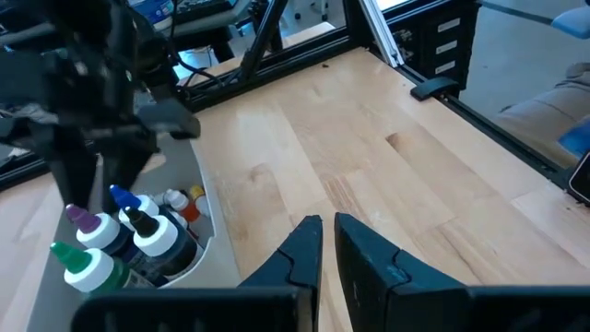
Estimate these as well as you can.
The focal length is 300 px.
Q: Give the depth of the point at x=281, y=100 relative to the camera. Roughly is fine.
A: 0.48m.
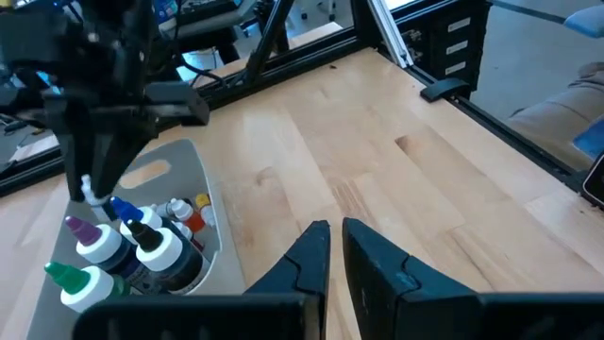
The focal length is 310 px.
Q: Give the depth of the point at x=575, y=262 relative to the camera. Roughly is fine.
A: 0.22m.
